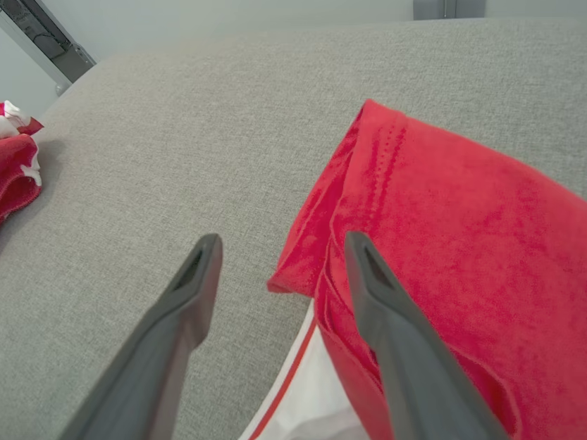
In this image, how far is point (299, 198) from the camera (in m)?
0.228

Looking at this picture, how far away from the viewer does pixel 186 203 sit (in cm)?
26.0

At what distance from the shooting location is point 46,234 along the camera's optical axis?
12.00 inches

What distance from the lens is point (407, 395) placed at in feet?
0.216

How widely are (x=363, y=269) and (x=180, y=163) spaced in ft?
0.762

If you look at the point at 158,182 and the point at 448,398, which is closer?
the point at 448,398

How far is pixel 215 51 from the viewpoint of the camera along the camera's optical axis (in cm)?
38.8

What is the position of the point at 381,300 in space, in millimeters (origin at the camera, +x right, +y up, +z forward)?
(21, -19, 85)

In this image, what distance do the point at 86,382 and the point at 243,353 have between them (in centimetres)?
11.5

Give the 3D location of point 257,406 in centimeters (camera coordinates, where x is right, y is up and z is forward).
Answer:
(-1.8, -9.3, 17.3)

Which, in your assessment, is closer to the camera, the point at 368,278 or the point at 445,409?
the point at 445,409

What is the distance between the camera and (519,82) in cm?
23.0

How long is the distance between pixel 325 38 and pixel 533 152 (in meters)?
0.218

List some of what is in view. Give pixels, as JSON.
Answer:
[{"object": "garment", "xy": [488, 246]}]

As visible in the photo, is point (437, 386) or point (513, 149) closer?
point (437, 386)

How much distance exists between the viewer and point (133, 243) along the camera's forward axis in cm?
25.8

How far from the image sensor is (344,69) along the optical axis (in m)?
0.291

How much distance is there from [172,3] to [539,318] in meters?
0.897
